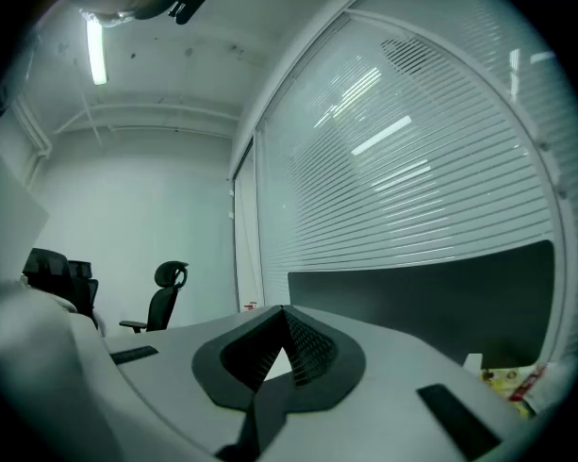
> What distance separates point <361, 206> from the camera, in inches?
The range from the camera to point <361, 206> is 16.1in.
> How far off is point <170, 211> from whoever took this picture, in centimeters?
The z-distance from the camera to point <170, 211> is 143.5cm.
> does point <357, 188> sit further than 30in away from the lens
no
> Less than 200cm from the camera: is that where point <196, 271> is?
yes
